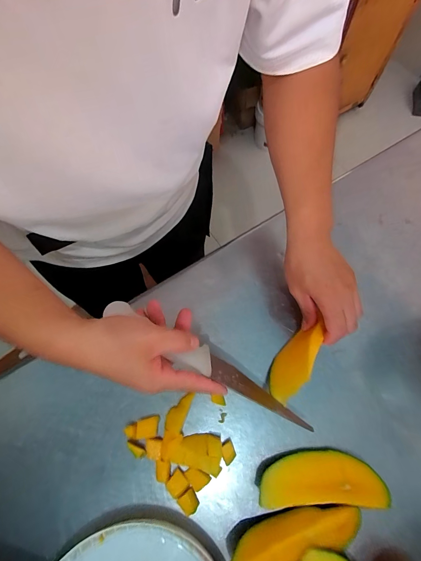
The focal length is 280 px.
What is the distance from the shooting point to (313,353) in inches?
11.87

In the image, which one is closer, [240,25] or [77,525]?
[240,25]

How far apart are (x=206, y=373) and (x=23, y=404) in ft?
0.811

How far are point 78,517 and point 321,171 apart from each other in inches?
17.88

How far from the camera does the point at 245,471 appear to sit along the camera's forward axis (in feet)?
1.044

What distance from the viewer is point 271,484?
0.293 m

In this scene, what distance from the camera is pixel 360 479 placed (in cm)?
29.5

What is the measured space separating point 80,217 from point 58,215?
0.83 inches

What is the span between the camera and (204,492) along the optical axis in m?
0.310

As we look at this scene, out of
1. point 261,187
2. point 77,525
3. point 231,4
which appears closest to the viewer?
point 231,4

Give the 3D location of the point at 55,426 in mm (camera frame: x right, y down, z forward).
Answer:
(-184, 174, 335)

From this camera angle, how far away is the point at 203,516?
303 millimetres

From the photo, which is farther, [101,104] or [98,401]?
[98,401]

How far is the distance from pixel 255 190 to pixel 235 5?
1300 millimetres

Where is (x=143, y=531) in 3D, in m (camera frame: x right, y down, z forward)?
(-0.070, 0.260, 0.293)

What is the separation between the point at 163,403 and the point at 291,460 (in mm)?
157

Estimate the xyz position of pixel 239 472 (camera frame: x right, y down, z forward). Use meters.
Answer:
(0.033, 0.216, 0.318)

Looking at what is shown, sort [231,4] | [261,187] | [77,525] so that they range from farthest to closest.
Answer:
1. [261,187]
2. [77,525]
3. [231,4]

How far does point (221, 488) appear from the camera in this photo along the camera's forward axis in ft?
1.027

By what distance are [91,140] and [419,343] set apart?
18.44 inches

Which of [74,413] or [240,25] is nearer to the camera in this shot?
[240,25]

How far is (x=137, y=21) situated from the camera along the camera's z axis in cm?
17.3

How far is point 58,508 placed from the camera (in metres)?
0.305
